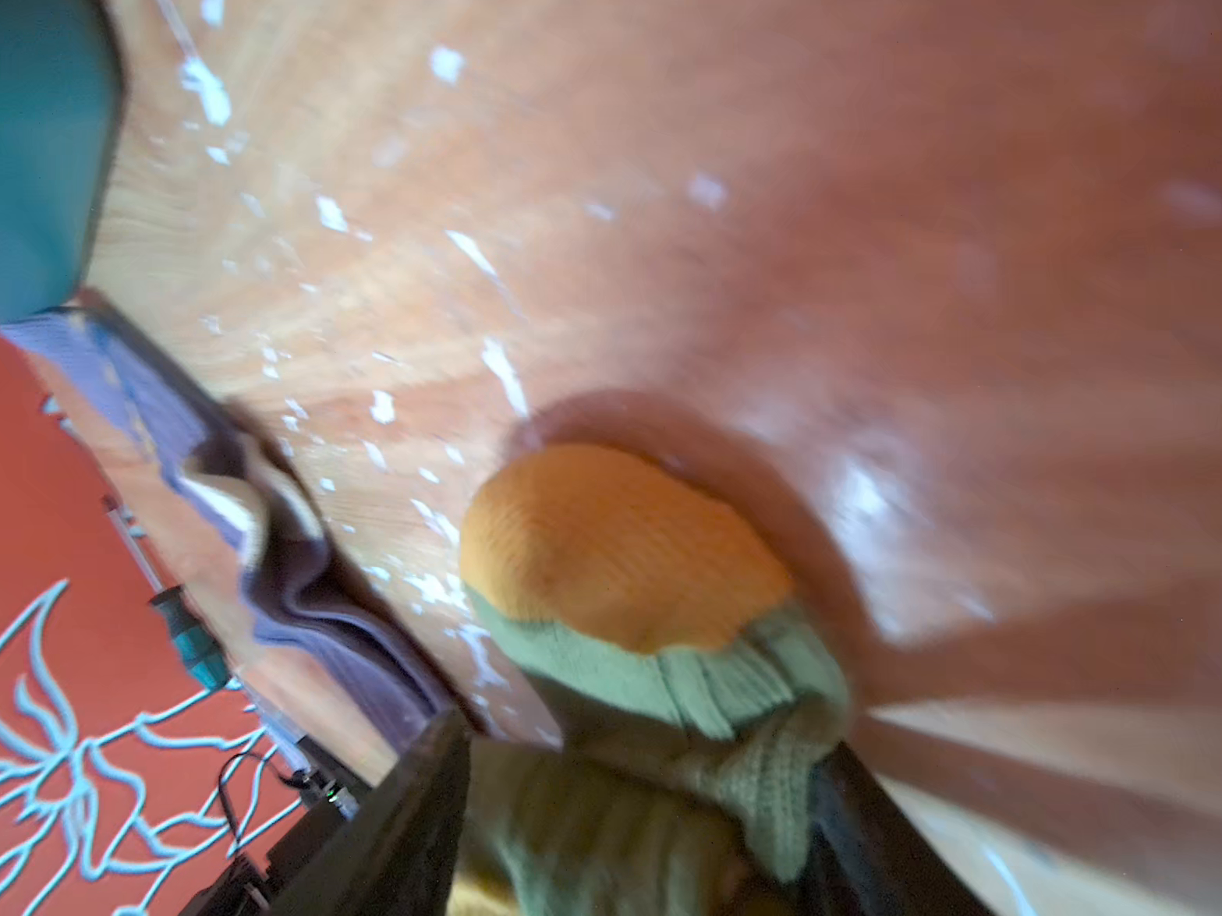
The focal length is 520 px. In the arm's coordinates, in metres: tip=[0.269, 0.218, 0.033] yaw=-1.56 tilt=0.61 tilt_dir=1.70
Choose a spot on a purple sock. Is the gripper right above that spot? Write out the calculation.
Purple sock: at (304, 564)
Going straight down, the gripper lands at: (622, 731)
Error right in the picture: about -0.150 m
Error up in the picture: about -0.047 m (measured in the arm's xy plane; from this camera angle, the point appears above the landing spot)
Picture right, in the arm's axes = (cos(yaw), sin(yaw)) = (cos(-1.56), sin(-1.56)) = (0.011, -1.000)
Picture up, in the arm's axes = (-sin(yaw), cos(yaw)) = (1.000, 0.011)
Move = error right * picture right + error up * picture up = -0.150 * (0.011, -1.000) + (-0.047) * (1.000, 0.011) = (-0.049, 0.149) m
New position = tip + move = (0.269, 0.218) + (-0.049, 0.149) = (0.220, 0.367) m
Length of the move = sqrt((-0.049)^2 + 0.149^2) = 0.157 m
Lined up (within 0.02 m)? 0.157 >= 0.02, so no
